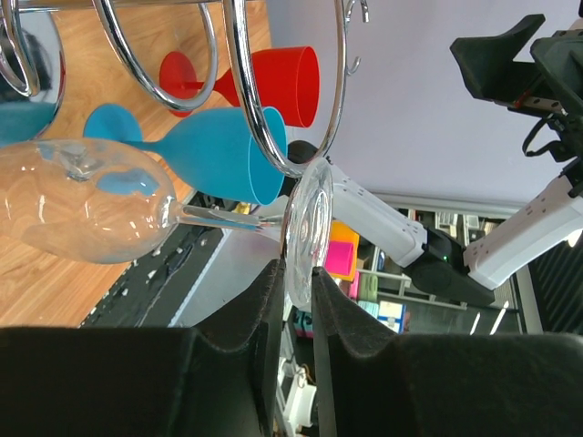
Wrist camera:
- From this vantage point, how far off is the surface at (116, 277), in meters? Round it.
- Roughly 0.37 m.
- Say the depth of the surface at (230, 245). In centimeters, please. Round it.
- 61 cm, roughly.
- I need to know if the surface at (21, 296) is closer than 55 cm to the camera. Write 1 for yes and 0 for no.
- 1
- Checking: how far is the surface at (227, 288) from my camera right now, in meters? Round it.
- About 0.62 m.
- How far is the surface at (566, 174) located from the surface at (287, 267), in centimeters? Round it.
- Roughly 46 cm in a straight line.
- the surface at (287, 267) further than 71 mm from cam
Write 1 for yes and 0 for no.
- 1
